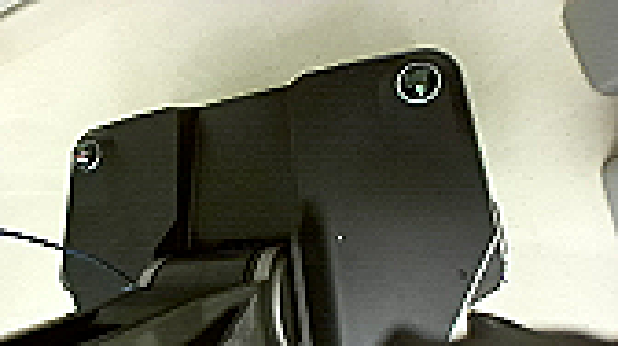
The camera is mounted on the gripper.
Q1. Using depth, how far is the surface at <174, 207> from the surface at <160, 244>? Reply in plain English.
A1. My estimate is 2.2 in.

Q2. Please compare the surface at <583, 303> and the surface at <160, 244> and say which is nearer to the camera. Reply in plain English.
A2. The surface at <160, 244> is the nearer one.

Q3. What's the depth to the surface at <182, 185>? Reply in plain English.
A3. Estimated at 19.9 in.

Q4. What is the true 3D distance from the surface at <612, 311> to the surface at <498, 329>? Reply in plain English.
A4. Best guess: 26.0 in.

